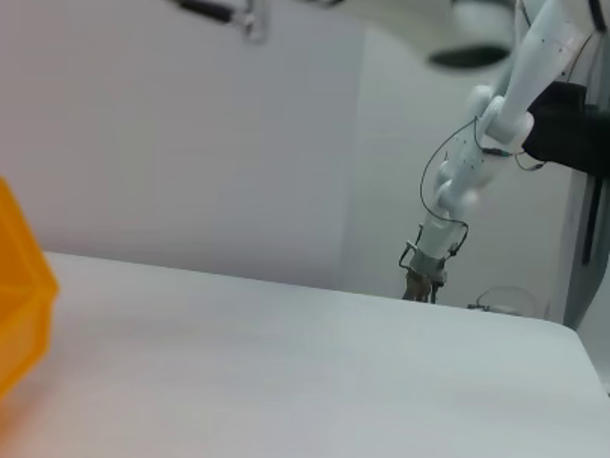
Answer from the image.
**Need depth of point x=201, y=421 from the camera.**
51.1cm.

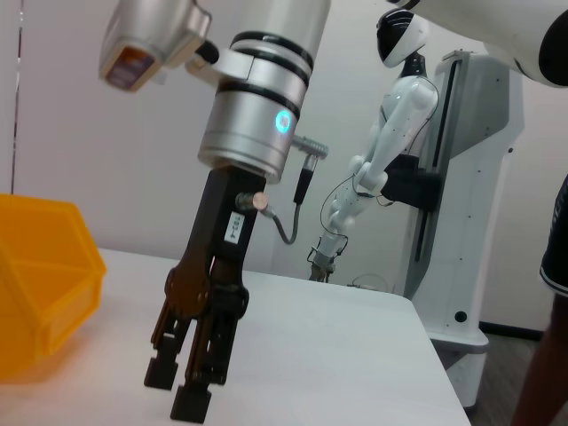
**Need depth of point x=343, y=156 from the camera.**
248.9cm.

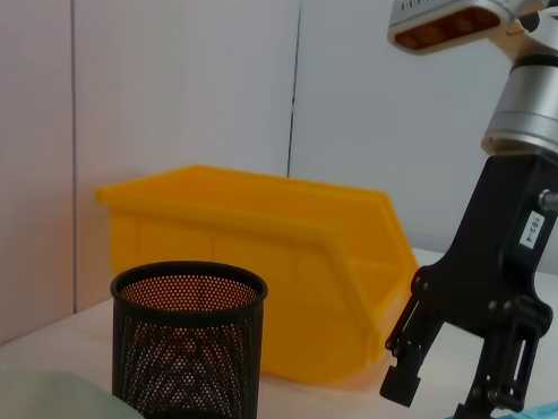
**Need depth of point x=378, y=382 from the camera.**
48.8cm.

